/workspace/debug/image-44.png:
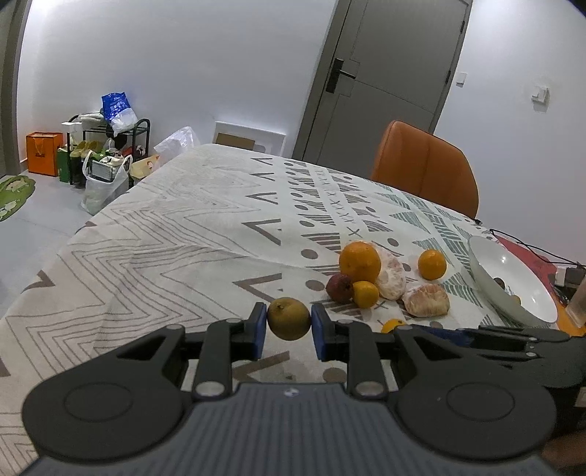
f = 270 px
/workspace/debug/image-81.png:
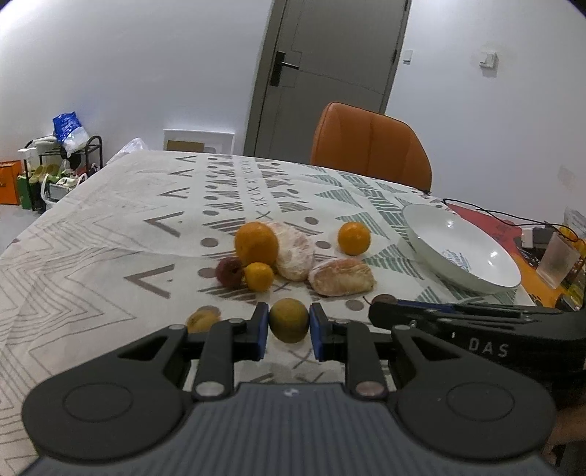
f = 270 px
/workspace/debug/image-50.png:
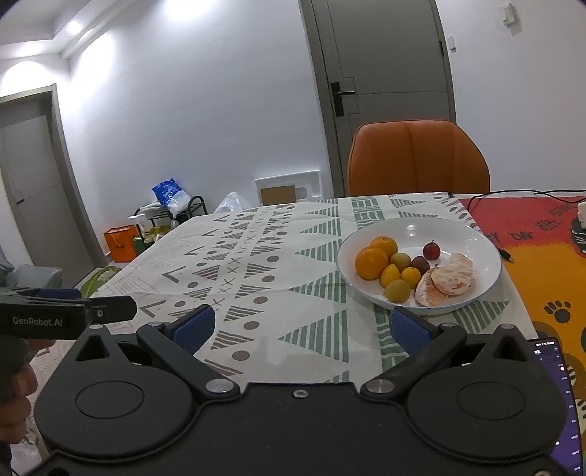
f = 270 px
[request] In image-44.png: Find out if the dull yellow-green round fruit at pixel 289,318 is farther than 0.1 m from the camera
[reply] yep
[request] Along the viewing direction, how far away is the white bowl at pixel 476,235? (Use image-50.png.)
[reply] I'd estimate 0.320 m.
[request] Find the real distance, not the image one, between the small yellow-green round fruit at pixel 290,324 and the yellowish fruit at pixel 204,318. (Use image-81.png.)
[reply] Just about 0.063 m.
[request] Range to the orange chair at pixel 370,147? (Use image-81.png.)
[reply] Roughly 0.859 m from the viewpoint.
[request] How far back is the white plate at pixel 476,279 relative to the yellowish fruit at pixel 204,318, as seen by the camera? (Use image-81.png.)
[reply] It's 0.087 m farther away.
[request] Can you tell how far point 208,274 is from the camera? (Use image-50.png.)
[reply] Around 0.419 m.
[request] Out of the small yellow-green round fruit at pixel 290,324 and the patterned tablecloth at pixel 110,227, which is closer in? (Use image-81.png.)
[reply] The small yellow-green round fruit is closer to the camera.
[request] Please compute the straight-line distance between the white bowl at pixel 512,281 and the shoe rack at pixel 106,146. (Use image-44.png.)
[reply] Roughly 2.067 m in a straight line.
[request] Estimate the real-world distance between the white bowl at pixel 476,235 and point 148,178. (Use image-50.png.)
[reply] Just about 2.371 m.
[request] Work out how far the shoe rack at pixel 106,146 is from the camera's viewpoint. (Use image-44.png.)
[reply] About 1.423 m.
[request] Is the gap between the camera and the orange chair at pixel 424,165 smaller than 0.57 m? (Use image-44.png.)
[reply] nope
